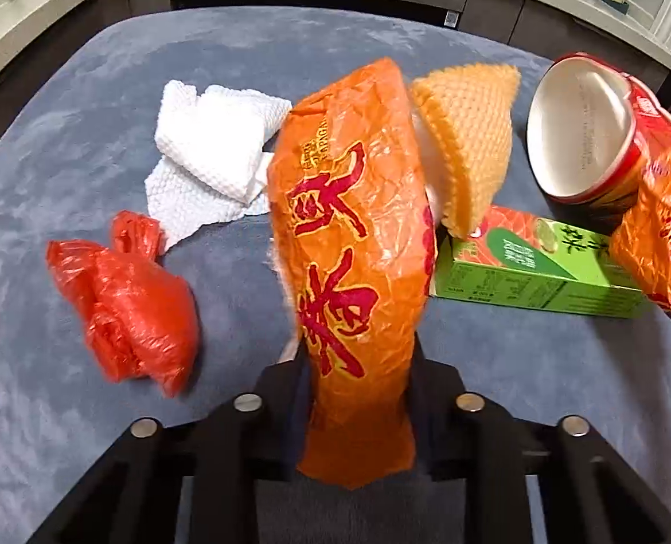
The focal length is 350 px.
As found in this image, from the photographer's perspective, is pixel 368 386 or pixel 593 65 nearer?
pixel 368 386

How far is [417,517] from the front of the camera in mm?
117

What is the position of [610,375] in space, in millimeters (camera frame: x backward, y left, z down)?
(-150, -155, 64)

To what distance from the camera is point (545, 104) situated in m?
0.201

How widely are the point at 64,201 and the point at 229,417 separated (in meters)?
0.194

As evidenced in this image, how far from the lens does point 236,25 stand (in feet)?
0.949

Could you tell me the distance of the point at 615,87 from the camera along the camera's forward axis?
5.42 inches

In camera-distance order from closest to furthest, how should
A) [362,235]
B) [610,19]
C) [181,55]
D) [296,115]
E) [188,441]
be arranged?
[188,441] < [362,235] < [296,115] < [181,55] < [610,19]

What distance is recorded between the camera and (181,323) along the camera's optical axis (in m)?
0.127

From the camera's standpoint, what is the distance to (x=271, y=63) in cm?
25.3

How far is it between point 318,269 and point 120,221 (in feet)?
0.359

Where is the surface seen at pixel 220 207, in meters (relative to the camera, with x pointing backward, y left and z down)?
(-0.174, 0.060, -0.033)

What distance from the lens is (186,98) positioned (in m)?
0.176

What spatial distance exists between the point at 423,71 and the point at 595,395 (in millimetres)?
283

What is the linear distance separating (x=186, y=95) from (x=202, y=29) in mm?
188

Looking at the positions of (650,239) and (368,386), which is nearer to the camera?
(368,386)

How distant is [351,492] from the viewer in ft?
0.400

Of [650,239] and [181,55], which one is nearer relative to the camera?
[650,239]

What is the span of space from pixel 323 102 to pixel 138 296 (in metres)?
0.098

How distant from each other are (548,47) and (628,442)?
771mm

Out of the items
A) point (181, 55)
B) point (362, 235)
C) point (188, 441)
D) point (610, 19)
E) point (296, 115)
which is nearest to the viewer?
point (188, 441)

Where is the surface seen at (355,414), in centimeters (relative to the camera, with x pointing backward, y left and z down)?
(-9.8, -0.6, 4.2)

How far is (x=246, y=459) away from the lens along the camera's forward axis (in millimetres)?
65
